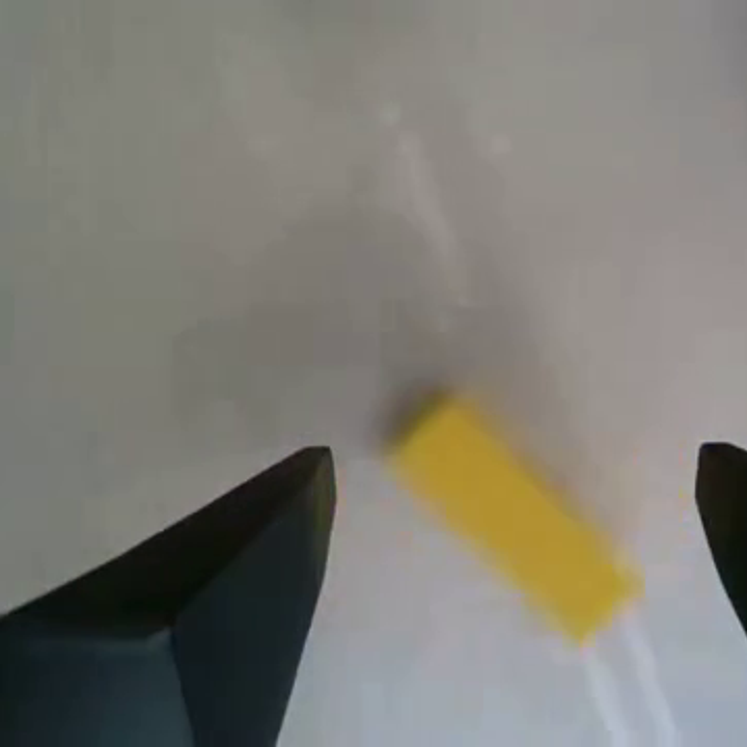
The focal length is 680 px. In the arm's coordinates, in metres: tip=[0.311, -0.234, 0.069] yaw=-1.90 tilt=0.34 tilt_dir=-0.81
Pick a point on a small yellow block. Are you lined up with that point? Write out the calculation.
Small yellow block: at (513, 515)
Going straight down, the gripper lands at: (448, 433)
Error right in the image ≈ 0.017 m
Error up in the image ≈ -0.022 m
Image right, in the arm's axes = (cos(yaw), sin(yaw)) = (cos(-1.90), sin(-1.90)) = (-0.323, -0.946)
Image up, in the arm's axes = (-sin(yaw), cos(yaw)) = (0.946, -0.323)
Move = error right × image right + error up × image up = 0.017 × (-0.323, -0.946) + (-0.022) × (0.946, -0.323) = (-0.026, -0.009) m
New position = tip + move = (0.311, -0.234) + (-0.026, -0.009) = (0.285, -0.243) m
Distance to move = √((-0.026)² + (-0.009)²) = 0.028 m
Lined up (within 0.02 m)? 0.028 ≥ 0.02, so no
